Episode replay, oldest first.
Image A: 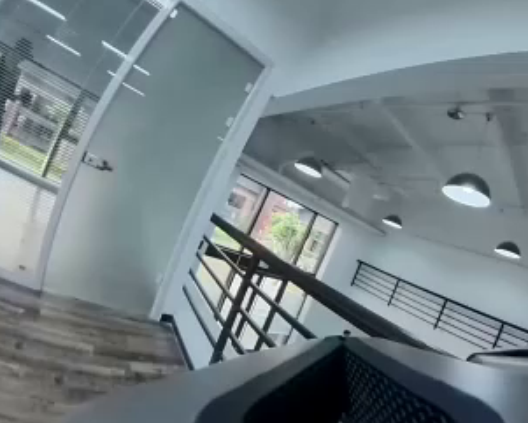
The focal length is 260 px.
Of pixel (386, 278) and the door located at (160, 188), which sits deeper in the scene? pixel (386, 278)
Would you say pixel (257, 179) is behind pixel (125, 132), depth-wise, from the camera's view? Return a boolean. true
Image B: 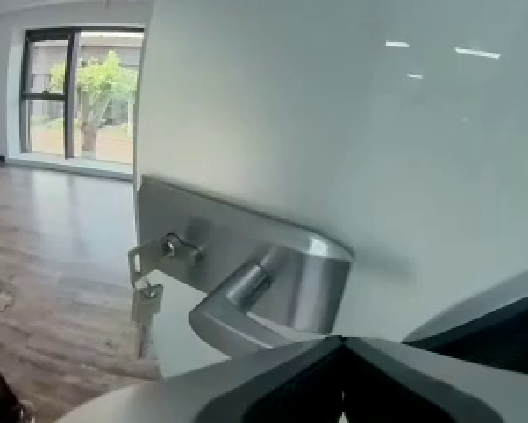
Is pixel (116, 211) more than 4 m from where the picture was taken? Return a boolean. false
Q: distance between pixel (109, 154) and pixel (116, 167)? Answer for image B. about 0.31 m
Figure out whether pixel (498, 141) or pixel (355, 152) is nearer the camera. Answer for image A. pixel (498, 141)
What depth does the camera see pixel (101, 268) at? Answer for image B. about 1.77 m
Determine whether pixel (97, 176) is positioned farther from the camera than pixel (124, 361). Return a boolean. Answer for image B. true
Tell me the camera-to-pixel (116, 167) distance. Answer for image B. about 3.40 m
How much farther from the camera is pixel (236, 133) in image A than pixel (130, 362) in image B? 1.02 m
